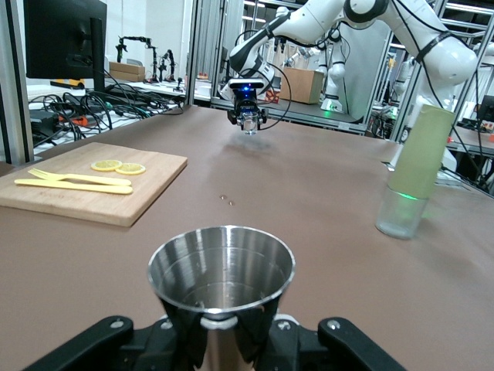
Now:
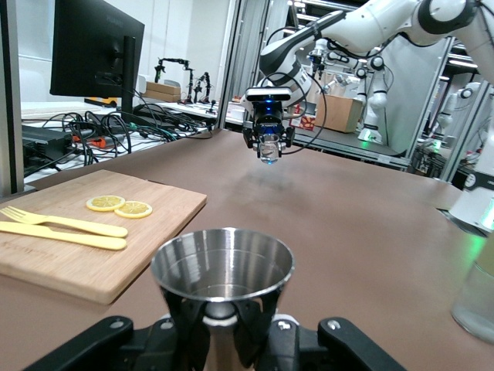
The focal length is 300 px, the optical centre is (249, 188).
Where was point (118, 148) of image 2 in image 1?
[100, 125]
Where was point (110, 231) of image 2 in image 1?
[118, 182]
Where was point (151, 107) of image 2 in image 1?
[123, 87]
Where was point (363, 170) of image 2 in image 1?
[323, 135]
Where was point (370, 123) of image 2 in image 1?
[330, 93]
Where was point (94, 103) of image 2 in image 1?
[61, 86]
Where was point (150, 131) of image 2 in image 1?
[125, 109]
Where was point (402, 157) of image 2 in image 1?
[360, 123]
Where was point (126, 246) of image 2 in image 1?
[132, 191]
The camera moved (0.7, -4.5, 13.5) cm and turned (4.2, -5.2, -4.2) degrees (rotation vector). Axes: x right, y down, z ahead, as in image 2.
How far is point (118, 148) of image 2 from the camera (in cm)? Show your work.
In image 1: (100, 125)
Lens distortion: small
Without the rotation = (100, 125) rotated by (-4.2, 5.2, 4.2) degrees = (138, 140)
Parallax in x = 138 - 118 = 20 px
Pixels from centre = 138 - 249 = -111 px
Depth = (focal length * move right - pixels from centre * move ahead) / parallax = (300 * 0.7 - (-111) * 13.5) / 20 = (210 - (-1498.5)) / 20 = 1708.5 / 20 = 85.4 cm
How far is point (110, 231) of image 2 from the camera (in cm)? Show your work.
In image 1: (118, 182)
Lens distortion: small
Without the rotation = (118, 182) rotated by (-4.2, 5.2, 4.2) degrees = (149, 196)
Parallax in x = 149 - 110 = 39 px
Pixels from centre = 149 - 249 = -100 px
Depth = (focal length * move right - pixels from centre * move ahead) / parallax = (300 * 0.7 - (-100) * 13.5) / 39 = (210 - (-1350)) / 39 = 1560 / 39 = 40.0 cm
